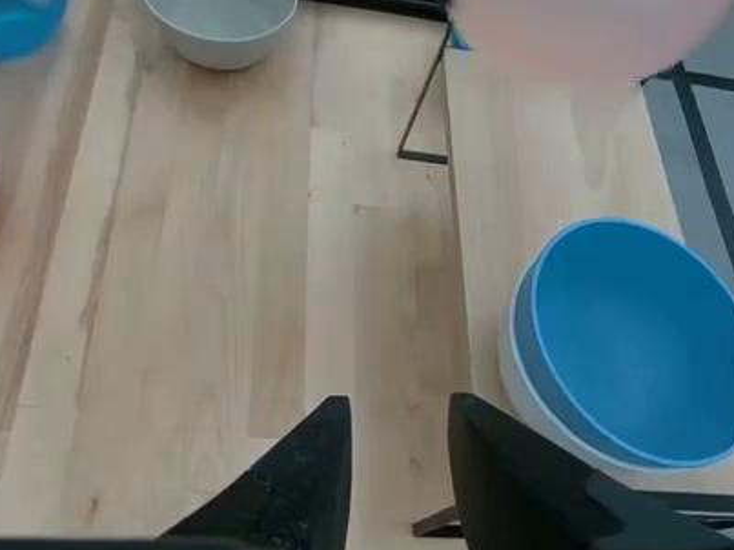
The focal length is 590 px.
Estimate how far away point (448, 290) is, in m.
0.597
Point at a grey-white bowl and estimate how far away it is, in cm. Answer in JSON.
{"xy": [221, 20], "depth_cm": 69.8}
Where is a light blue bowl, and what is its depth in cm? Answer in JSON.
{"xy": [634, 334], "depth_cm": 38.9}
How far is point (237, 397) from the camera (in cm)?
51.0
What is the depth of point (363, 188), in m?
0.633
